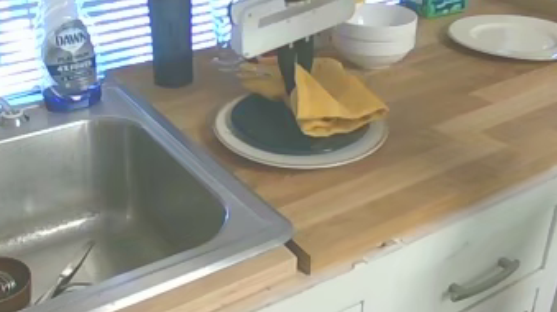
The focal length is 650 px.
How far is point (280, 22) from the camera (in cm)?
90.3
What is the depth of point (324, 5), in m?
0.93
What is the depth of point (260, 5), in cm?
87.5
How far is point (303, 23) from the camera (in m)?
0.92
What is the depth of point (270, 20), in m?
0.90
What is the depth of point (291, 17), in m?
0.91
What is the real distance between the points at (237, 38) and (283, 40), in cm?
7.0
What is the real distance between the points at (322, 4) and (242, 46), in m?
0.14
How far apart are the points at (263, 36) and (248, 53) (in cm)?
3.0
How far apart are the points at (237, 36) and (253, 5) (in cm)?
5.0
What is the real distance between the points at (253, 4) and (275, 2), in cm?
3.2
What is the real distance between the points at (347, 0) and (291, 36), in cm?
10.3
